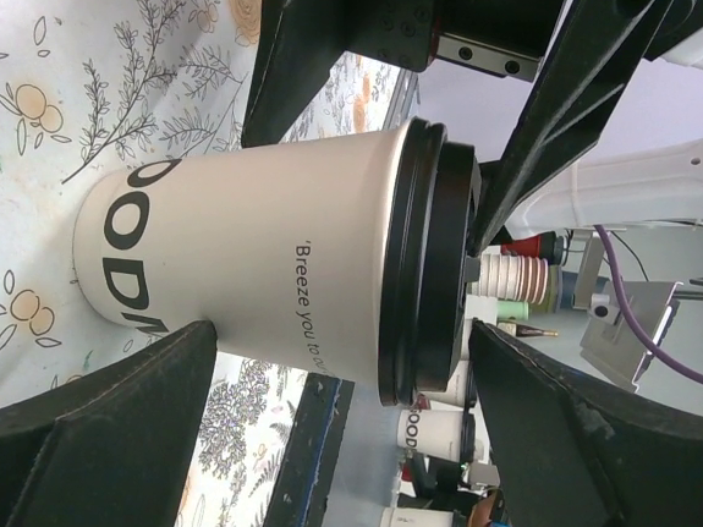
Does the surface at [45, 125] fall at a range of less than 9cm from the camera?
no
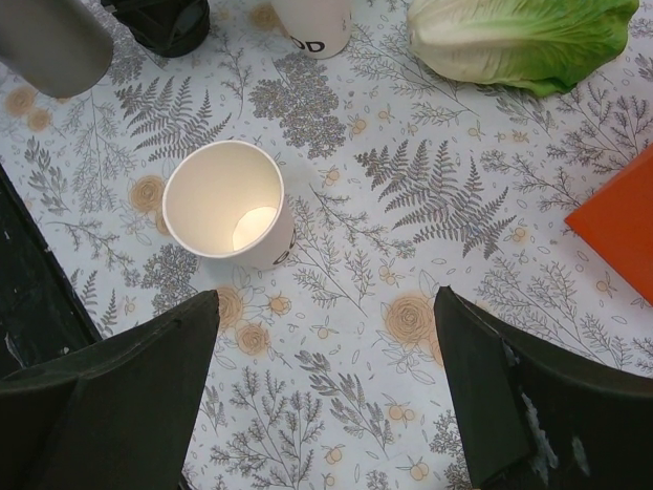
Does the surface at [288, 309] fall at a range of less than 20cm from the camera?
no
